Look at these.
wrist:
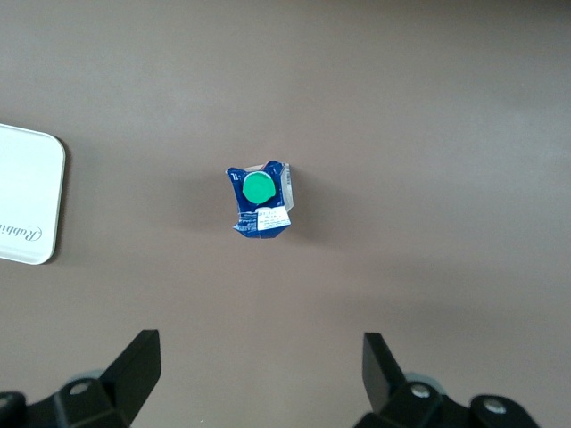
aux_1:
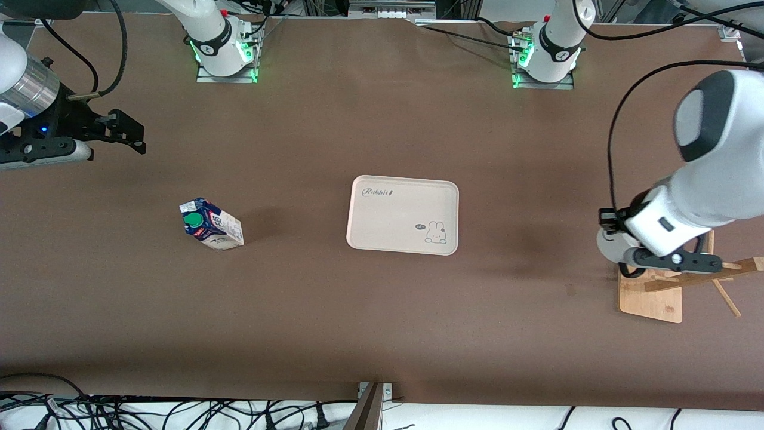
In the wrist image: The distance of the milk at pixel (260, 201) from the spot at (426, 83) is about 34.8 centimeters.
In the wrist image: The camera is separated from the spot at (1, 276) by 58.8 centimeters.
